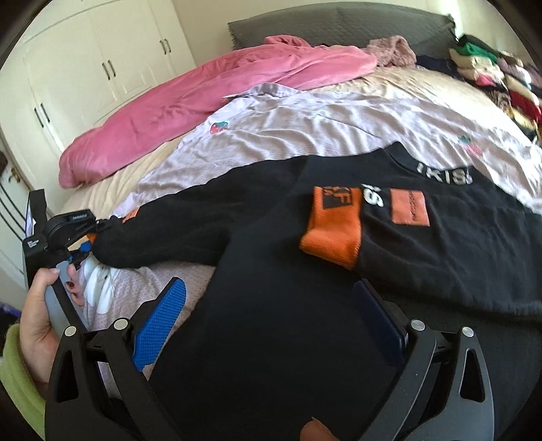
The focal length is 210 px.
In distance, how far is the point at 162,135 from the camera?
59.5 cm

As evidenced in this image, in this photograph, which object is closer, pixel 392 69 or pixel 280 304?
pixel 280 304

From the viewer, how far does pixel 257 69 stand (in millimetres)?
599

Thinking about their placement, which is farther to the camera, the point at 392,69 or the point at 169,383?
the point at 392,69

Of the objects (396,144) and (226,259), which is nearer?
(226,259)

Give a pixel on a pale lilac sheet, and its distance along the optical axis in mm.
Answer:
[305, 129], 334 mm

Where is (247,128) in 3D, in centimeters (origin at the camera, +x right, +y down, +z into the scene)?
(-4.8, -20.3, 41.5)

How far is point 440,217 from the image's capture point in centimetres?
15.8

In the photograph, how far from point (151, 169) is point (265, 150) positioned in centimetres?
32.3

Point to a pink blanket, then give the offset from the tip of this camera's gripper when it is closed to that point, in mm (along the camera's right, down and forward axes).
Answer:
[190,102], offset (-280, -459, 476)

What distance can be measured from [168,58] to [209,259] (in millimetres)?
2678

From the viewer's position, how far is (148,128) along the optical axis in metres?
0.60

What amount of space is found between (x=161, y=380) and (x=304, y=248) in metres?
0.17

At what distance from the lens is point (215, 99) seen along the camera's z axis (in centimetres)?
59.7

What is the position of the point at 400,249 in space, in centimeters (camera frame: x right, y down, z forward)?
(10.9, 2.2, 14.6)

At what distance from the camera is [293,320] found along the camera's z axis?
0.456 feet

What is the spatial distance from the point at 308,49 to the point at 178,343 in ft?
3.52

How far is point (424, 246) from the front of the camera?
14.4 centimetres

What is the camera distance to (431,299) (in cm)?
11.6
